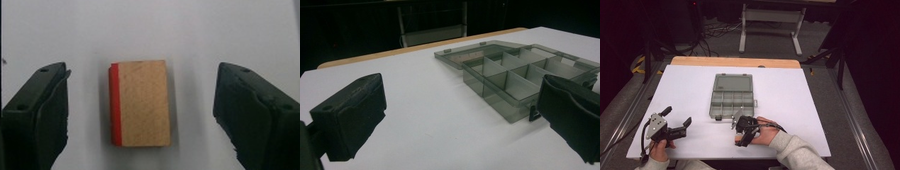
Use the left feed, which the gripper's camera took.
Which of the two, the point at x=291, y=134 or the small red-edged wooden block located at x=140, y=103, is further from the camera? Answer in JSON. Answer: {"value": "small red-edged wooden block located at x=140, y=103"}
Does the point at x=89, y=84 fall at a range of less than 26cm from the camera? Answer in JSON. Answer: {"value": true}
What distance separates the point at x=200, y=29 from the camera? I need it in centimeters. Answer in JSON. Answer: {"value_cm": 12.6}
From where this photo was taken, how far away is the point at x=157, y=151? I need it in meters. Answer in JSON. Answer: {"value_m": 0.125}
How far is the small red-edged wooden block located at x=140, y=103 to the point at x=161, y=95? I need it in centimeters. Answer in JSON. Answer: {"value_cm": 1.0}
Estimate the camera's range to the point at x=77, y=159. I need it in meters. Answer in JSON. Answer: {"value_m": 0.124}
